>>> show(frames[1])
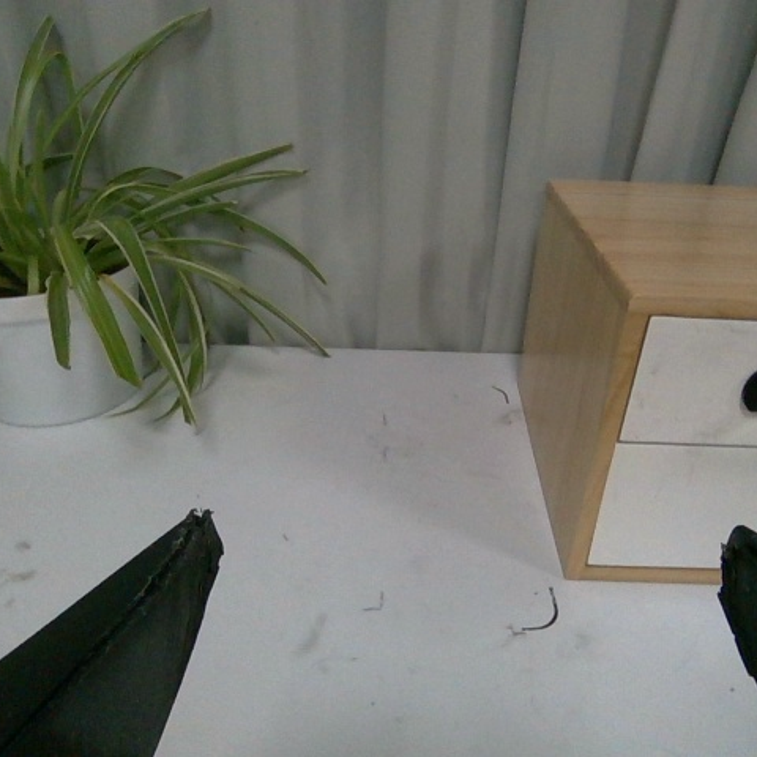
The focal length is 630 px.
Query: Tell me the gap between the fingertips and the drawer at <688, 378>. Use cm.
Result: About 28.4 cm
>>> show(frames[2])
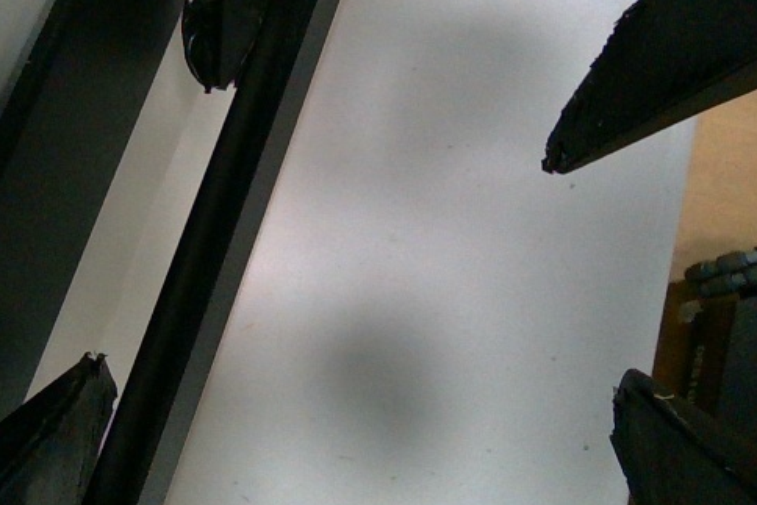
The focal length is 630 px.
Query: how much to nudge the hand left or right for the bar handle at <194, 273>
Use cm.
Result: 2.6 cm to the left
